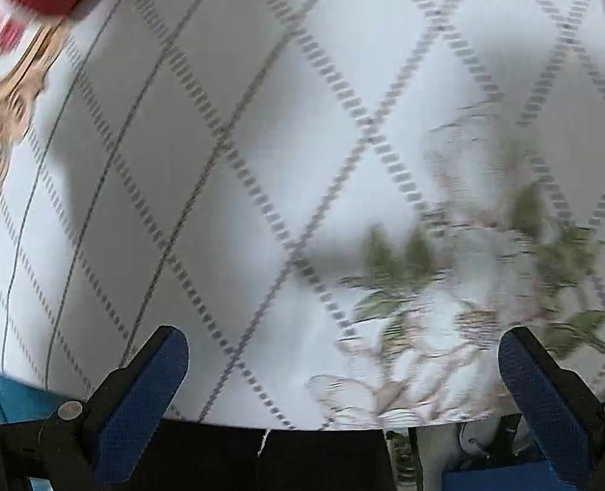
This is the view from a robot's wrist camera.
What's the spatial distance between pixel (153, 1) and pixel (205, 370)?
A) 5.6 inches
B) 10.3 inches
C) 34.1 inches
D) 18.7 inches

B

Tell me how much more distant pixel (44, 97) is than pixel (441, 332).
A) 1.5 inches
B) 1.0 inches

A

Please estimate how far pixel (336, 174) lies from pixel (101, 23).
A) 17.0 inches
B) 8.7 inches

B

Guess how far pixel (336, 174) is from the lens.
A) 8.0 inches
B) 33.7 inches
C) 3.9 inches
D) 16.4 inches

A

